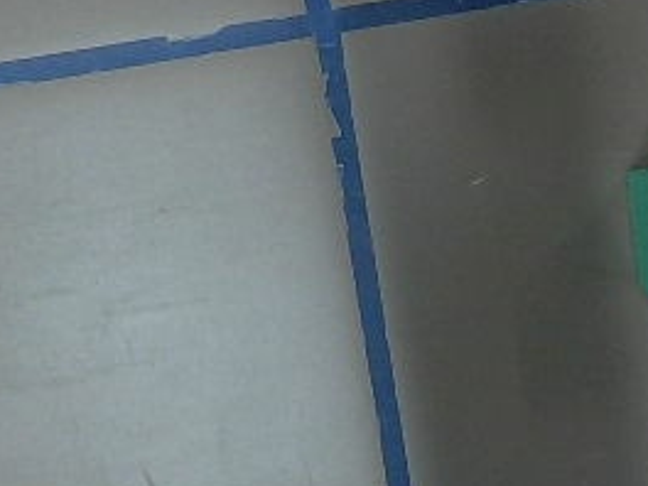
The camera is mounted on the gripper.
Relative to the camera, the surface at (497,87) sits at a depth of 46.1 centimeters.
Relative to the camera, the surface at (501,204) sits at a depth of 47.1 centimeters.
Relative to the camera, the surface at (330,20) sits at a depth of 45.6 centimeters.
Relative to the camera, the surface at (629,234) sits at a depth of 47.3 centimeters.
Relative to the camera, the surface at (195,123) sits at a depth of 46.5 centimeters.
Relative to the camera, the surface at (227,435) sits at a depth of 49.1 centimeters.
